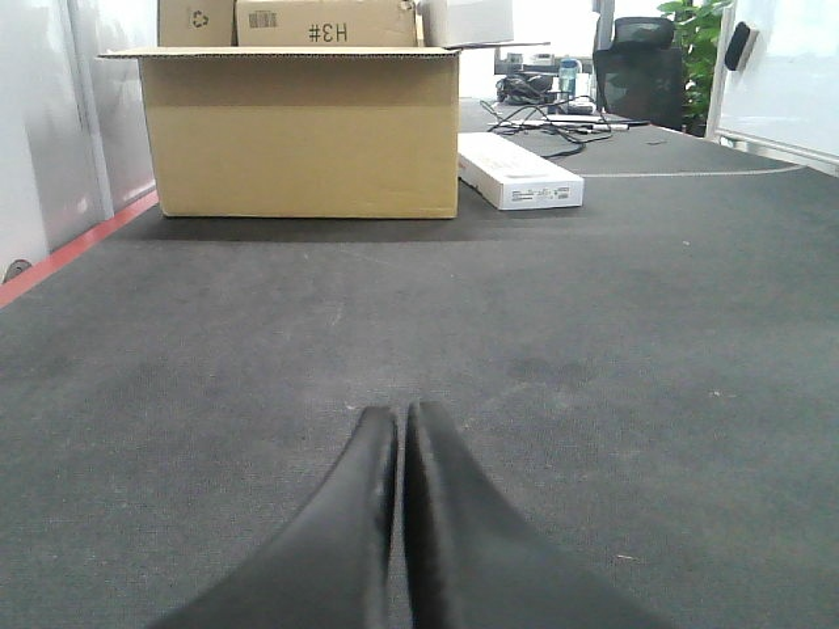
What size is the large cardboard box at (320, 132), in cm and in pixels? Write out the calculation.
Physical size ~ 44.0 cm
Edges: (148, 132), (456, 132)
Size in pixels = 456 - 148 = 308 px
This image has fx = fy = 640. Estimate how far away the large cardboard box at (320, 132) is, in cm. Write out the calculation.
Depth = focal length * physical size / size in pixels = 640 * 44.0 / 308 = 91.4 cm
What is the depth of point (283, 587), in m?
0.063
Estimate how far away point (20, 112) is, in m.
0.820
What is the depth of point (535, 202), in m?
1.034
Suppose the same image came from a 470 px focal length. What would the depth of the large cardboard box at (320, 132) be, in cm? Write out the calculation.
Depth = focal length * physical size / size in pixels = 470 * 44.0 / 308 = 67.1 cm
